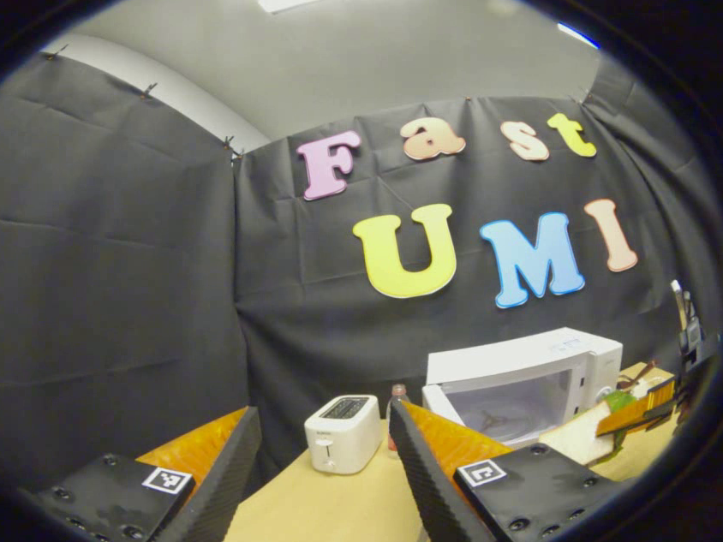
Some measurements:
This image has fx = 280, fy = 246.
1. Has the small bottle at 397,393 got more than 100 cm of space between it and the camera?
No.
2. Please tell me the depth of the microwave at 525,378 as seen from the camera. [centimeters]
About 41 cm.
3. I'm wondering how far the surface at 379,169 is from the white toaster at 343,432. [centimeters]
About 103 cm.
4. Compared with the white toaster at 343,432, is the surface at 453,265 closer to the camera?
No.
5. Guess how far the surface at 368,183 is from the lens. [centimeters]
About 104 cm.
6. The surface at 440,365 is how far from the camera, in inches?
About 23 in.
